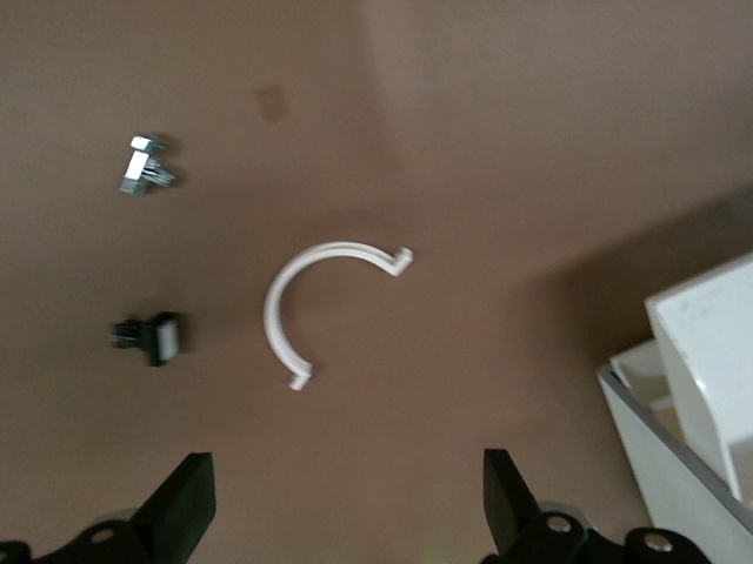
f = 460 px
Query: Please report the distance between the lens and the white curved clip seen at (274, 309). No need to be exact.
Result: 48 cm.
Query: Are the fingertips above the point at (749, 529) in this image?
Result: Yes.
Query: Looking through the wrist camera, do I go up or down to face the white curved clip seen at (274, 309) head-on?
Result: Up.
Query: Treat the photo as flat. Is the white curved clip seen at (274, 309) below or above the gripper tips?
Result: Above.
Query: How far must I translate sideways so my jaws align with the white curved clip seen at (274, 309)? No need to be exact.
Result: Left 10 cm.
